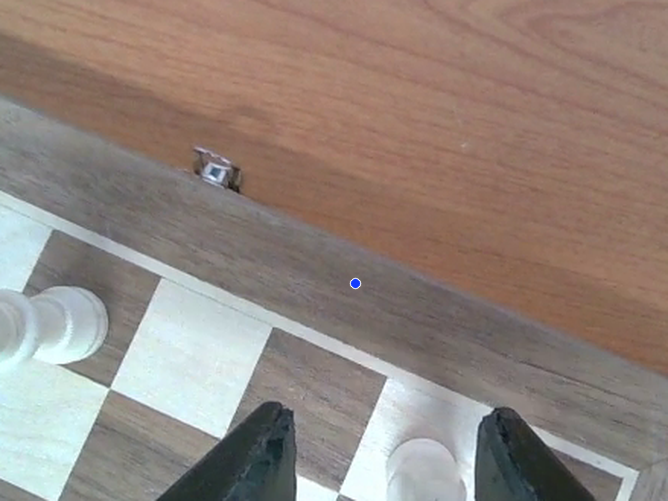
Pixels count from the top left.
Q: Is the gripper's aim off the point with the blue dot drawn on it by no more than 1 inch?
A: yes
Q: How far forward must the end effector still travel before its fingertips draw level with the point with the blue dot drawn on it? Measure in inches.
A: ~2.1 inches
